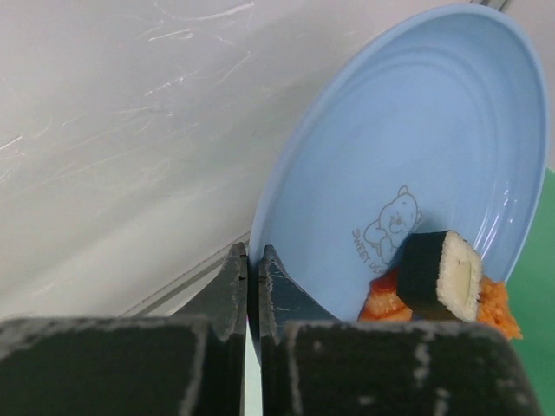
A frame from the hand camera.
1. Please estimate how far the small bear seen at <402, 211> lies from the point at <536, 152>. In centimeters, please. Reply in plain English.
In the real scene, the small bear seen at <402, 211> and the point at <536, 152> are separated by 8.7 cm, point to point.
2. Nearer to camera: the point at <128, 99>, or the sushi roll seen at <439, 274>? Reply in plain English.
Of the point at <128, 99> and the sushi roll seen at <439, 274>, the one in front from the camera's view is the sushi roll seen at <439, 274>.
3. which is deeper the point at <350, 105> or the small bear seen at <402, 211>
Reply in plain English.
Looking at the point at <350, 105> and the small bear seen at <402, 211>, the one further back is the small bear seen at <402, 211>.
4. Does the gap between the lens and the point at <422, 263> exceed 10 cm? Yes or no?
yes
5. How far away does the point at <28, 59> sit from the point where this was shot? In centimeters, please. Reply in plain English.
The estimated depth of the point at <28, 59> from the camera is 17.9 cm.
